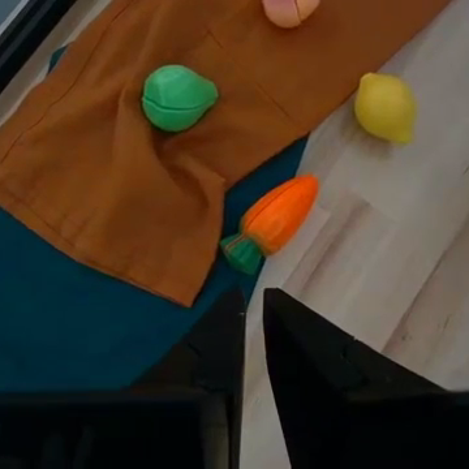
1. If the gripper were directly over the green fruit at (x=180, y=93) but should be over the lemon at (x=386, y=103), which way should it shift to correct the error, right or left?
right
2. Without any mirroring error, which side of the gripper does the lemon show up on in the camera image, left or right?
right
